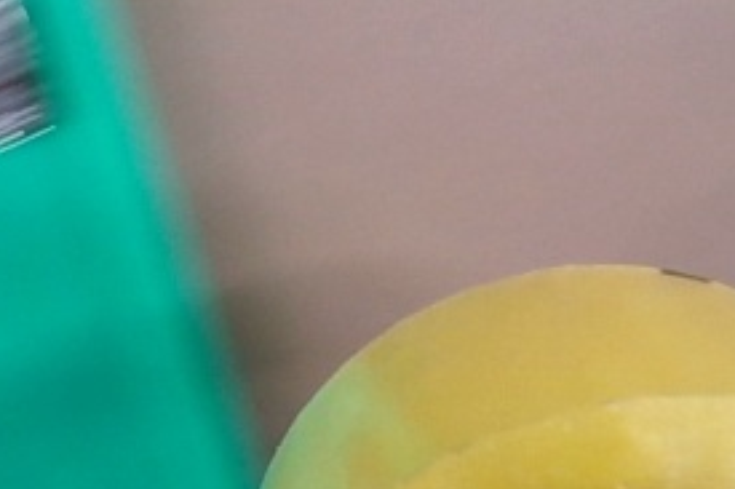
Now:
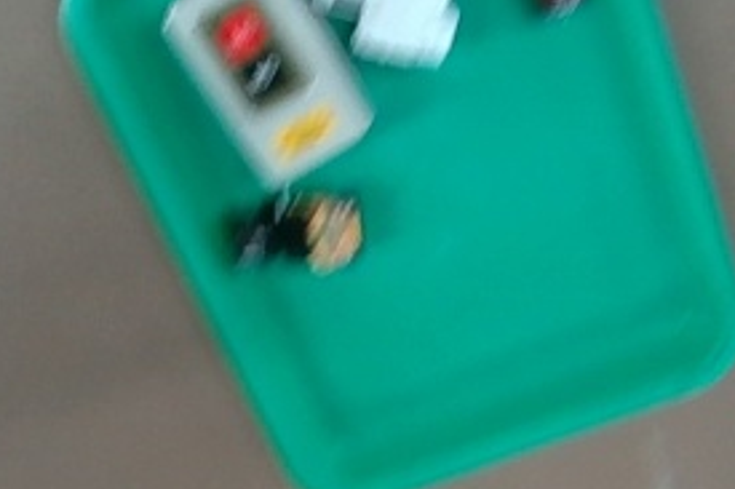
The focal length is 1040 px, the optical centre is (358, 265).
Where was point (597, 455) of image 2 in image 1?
out of view
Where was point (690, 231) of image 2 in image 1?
out of view
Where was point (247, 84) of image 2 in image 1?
out of view
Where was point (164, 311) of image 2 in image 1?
out of view
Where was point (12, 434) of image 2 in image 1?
out of view
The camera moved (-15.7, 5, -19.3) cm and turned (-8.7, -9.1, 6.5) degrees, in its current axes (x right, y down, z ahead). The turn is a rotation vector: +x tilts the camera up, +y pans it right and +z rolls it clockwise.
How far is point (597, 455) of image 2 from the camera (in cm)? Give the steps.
Match in image 1: out of view, so can't triangulate
Depth ≈ 61.0 cm
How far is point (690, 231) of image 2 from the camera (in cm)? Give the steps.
Match in image 1: out of view, so can't triangulate
Depth ≈ 53.1 cm
